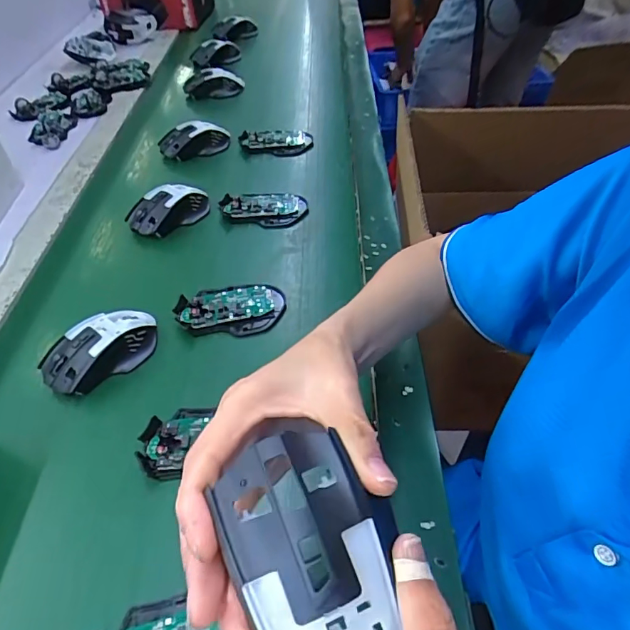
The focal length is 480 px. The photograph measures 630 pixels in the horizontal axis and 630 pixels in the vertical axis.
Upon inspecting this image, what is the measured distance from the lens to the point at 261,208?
631mm

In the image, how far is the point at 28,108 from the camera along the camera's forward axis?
0.91 m

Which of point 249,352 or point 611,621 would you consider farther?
point 249,352

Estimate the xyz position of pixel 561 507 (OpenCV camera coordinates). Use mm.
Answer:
(131, 102, 254)

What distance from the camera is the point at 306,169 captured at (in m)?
0.78

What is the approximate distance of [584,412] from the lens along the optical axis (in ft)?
0.83

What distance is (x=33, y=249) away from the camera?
0.63 meters

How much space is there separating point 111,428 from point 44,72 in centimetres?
88.1

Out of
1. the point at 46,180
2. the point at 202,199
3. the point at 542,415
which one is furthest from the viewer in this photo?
the point at 46,180

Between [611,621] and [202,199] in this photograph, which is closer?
[611,621]

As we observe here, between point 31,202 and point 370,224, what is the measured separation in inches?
19.04

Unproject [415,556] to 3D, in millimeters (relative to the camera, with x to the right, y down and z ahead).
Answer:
(37, 88, 175)

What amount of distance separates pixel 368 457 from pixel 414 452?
0.750ft

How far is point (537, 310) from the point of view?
0.35 metres

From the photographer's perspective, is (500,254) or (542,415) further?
(500,254)

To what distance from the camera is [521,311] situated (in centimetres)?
35.9

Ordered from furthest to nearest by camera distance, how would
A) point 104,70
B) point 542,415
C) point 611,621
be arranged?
point 104,70 > point 542,415 > point 611,621

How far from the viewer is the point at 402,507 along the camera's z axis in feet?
1.22

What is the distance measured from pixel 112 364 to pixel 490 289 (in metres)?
0.35

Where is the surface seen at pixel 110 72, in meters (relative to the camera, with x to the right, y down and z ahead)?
(-0.430, -0.511, 1.006)

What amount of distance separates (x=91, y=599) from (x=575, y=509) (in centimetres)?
34.6

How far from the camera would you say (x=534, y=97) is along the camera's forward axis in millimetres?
1708

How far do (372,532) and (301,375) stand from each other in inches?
3.29
